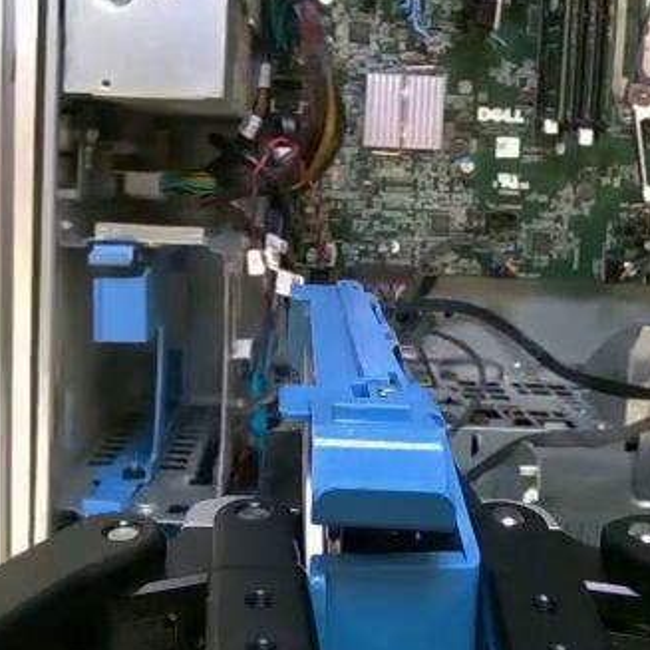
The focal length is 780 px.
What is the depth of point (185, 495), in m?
0.339
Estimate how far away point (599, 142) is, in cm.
44.2
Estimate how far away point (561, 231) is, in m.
0.448
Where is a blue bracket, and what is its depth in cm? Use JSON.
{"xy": [400, 611], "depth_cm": 9.5}
